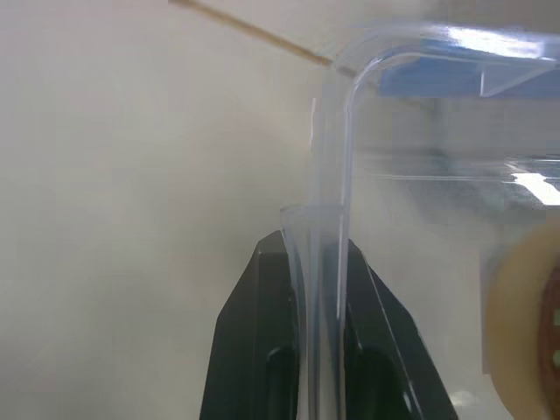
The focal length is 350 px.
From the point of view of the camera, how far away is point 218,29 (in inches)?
7.37

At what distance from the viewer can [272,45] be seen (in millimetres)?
194

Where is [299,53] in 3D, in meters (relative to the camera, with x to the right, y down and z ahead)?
(0.011, -0.090, 0.195)

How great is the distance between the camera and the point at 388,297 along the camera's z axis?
70 millimetres

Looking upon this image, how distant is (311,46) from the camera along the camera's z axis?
19.8 cm

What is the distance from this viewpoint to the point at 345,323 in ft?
0.216

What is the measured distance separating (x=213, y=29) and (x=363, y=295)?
0.569 feet

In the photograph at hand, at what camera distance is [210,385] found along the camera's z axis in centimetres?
5.8

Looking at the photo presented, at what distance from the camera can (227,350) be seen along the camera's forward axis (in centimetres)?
6.1

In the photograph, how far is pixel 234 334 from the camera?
2.45 inches

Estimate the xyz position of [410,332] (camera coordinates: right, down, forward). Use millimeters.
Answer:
(24, 23, 64)

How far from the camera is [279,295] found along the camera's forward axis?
0.217 feet

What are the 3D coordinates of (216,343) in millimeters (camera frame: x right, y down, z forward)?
(-12, 24, 62)
